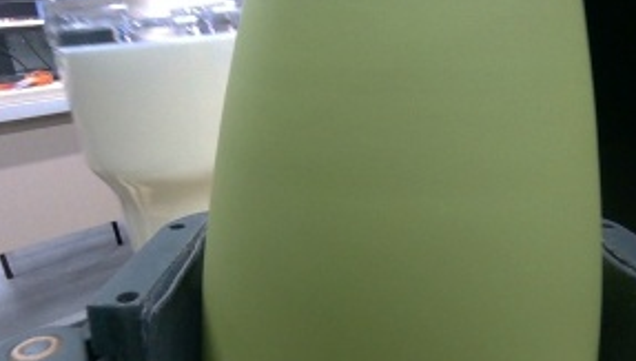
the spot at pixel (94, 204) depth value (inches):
58.5
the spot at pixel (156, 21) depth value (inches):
6.7
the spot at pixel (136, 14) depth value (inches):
6.7
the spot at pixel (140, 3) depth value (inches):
6.6
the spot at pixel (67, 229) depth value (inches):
57.5
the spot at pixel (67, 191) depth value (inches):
56.3
